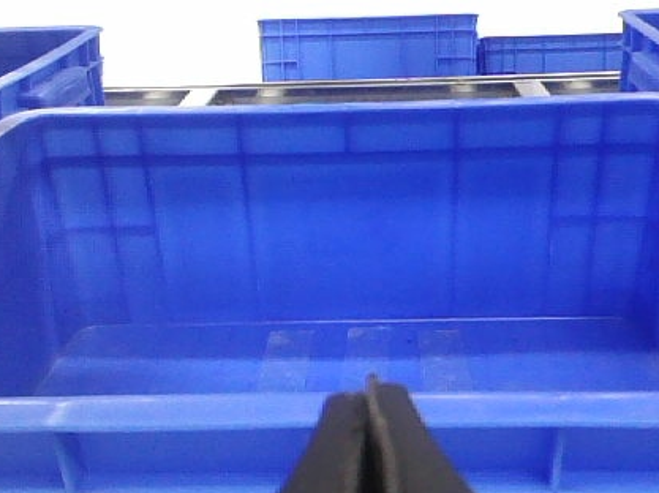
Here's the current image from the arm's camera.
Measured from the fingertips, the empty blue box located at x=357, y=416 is 1.7 cm away.
